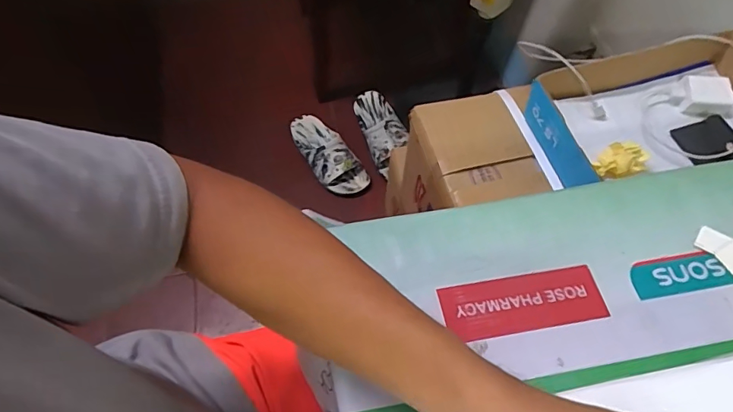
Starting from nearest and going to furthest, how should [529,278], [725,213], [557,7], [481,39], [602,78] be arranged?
[529,278] < [725,213] < [602,78] < [557,7] < [481,39]

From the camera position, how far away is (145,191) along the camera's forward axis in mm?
269

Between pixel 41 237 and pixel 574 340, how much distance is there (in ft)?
1.133

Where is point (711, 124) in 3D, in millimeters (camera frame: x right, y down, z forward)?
(462, -110, 633)

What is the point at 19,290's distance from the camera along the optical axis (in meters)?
0.217

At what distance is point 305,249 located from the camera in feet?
0.891

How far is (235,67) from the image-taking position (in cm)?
174.2

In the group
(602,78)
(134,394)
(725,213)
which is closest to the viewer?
(134,394)

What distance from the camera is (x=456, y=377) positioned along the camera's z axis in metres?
0.235

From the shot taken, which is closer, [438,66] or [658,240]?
[658,240]

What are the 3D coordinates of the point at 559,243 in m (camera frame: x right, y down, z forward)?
(0.160, 0.031, 0.390)

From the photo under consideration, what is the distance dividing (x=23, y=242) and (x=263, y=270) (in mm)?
115

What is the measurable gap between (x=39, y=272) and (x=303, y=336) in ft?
0.462

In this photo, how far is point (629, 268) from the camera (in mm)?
379

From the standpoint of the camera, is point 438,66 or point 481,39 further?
point 438,66

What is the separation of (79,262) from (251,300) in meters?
0.094

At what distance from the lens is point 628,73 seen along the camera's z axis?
64.6 cm

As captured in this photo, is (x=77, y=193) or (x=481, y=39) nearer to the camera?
(x=77, y=193)

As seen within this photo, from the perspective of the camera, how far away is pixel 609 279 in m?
0.374

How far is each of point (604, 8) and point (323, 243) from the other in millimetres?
900

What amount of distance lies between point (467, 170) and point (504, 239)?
10.17 inches

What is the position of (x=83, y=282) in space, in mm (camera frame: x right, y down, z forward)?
(-149, 40, 244)

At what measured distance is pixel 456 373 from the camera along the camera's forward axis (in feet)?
0.775
